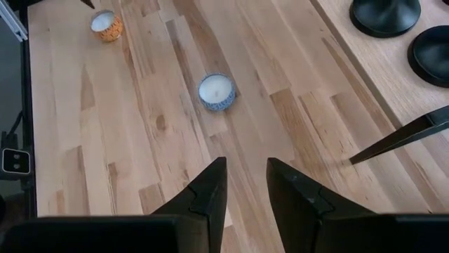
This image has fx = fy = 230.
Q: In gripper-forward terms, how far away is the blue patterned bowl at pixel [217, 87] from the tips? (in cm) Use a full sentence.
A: In the pointing direction, the distance still to close between the jaws and the blue patterned bowl at pixel [217, 87] is 28.9 cm.
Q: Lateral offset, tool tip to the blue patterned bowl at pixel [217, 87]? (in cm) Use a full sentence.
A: Laterally, the blue patterned bowl at pixel [217, 87] lies away from the gripper tips by 3.0 cm left.
